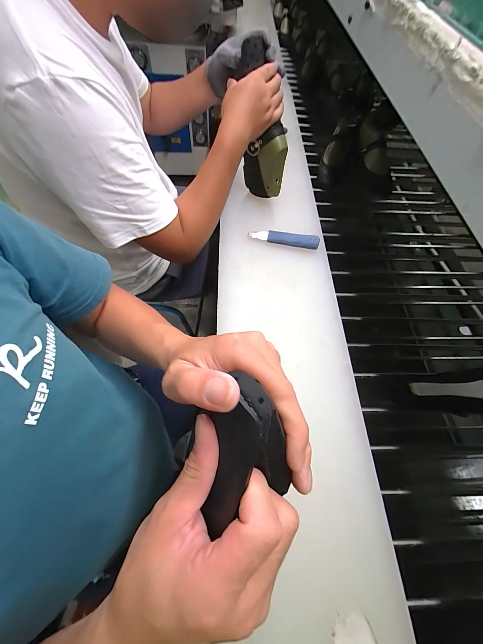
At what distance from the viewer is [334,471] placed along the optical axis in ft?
1.304

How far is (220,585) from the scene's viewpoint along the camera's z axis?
12.3 cm

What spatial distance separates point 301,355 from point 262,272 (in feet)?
0.629

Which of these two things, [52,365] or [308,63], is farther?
[308,63]

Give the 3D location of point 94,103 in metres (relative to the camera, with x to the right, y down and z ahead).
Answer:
(-0.172, -0.256, 0.292)

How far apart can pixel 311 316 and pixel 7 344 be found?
1.434ft

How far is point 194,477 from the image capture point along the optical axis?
16.4cm

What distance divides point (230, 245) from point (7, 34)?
14.86 inches

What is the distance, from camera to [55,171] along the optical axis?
31.7cm

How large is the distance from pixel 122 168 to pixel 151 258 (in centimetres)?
29.2

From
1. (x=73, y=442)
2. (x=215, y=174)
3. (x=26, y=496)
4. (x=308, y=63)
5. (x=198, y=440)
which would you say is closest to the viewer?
(x=198, y=440)

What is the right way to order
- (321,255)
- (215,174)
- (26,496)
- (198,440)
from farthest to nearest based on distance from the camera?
(321,255) > (215,174) > (26,496) > (198,440)

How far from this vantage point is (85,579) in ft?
0.746

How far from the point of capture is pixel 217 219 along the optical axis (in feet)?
1.616

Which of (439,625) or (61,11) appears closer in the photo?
(61,11)

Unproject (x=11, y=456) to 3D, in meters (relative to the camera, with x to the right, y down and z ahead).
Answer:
(-0.166, 0.097, 0.180)

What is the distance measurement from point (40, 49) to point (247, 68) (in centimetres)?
33.3

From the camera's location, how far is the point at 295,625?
299mm

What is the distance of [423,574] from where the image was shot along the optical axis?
0.511 metres

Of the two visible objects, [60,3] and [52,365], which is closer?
[52,365]

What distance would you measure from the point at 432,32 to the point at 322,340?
43.7 centimetres

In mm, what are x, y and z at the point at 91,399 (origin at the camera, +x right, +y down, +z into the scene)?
(-158, 81, 262)

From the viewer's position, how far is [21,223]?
23.1cm
